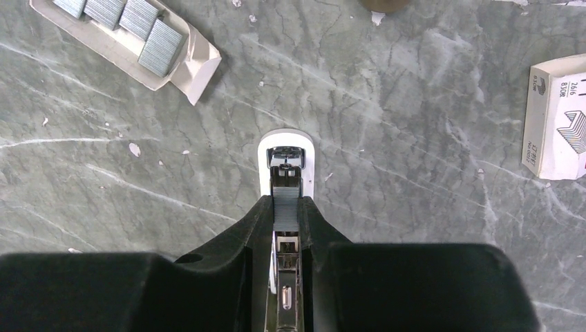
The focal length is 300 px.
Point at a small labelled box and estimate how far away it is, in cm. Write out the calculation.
Pixel: (554, 136)
Endpoints: (553, 60), (553, 179)
Size in pixels = 179 - 60 = 119 px
Physical size ≈ 5.7 cm
Distance from the camera = focal length · physical size / size in pixels = 300 · 5.7 / 119 = 14.4 cm
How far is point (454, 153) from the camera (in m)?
0.164
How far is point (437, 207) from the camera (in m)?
0.183
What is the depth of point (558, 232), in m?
0.192
